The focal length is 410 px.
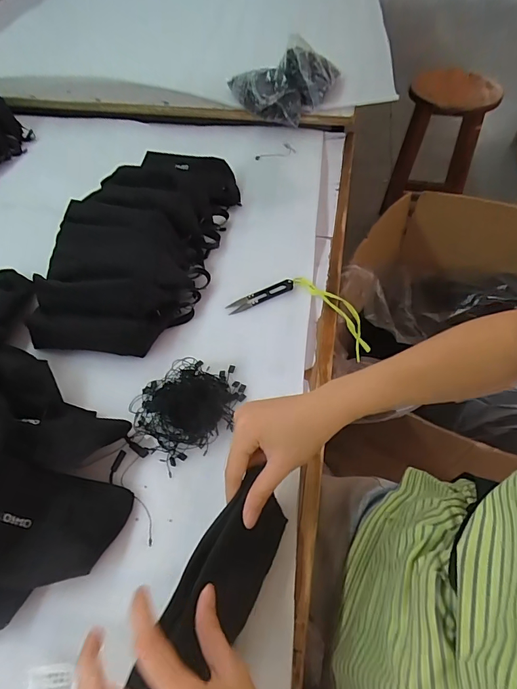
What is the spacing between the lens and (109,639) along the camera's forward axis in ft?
1.168

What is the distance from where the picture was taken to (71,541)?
0.387 meters

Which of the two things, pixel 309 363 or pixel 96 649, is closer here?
pixel 96 649

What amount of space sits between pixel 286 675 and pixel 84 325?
17.03 inches

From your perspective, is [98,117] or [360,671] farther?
[98,117]

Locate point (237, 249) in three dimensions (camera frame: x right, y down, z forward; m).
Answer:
(-0.033, -0.150, 0.641)

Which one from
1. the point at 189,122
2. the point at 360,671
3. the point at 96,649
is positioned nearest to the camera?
the point at 96,649

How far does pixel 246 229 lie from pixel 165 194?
0.466 ft

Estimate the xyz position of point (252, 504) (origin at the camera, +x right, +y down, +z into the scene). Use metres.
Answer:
(-0.005, 0.136, 0.345)

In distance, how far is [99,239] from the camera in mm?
549

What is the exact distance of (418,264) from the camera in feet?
4.130

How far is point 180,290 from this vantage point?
56.3cm

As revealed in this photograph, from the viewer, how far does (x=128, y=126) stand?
0.846 meters

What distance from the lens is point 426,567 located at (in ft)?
1.081

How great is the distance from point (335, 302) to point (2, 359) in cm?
42.4

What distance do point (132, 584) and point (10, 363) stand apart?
0.274m

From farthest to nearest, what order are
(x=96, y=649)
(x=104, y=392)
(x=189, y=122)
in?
1. (x=189, y=122)
2. (x=104, y=392)
3. (x=96, y=649)

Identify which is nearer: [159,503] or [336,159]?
[159,503]

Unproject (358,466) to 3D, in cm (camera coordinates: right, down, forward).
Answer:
(19.4, 23.7, 78.7)

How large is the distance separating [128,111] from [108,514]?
0.833 meters

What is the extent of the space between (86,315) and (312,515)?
0.363 meters

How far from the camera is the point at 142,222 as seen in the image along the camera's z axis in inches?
22.44

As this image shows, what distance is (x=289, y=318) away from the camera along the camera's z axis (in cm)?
57.0
